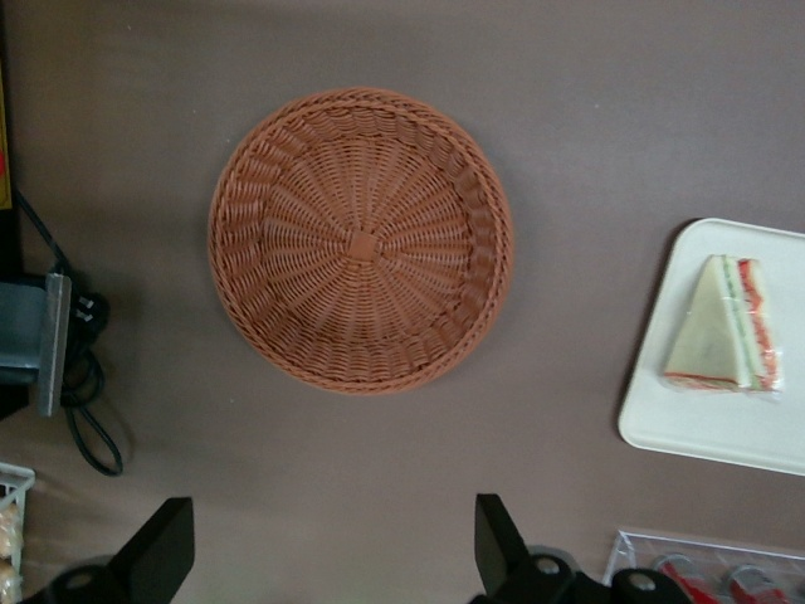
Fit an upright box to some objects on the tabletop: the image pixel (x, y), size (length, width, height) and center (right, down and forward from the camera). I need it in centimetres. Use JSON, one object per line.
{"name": "brown wicker basket", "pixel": [361, 240], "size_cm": [28.5, 28.2, 5.7], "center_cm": [-4.0, -5.3, 49.4]}

